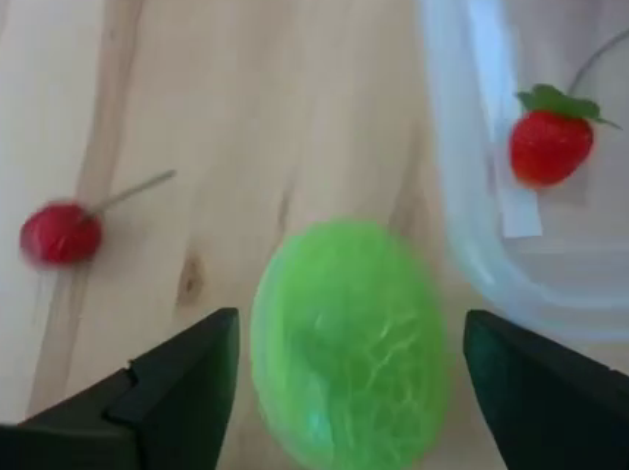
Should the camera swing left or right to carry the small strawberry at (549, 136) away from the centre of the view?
left
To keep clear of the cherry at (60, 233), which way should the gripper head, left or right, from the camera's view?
right
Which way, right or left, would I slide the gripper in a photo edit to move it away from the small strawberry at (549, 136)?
left
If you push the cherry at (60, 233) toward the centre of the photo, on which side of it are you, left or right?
left
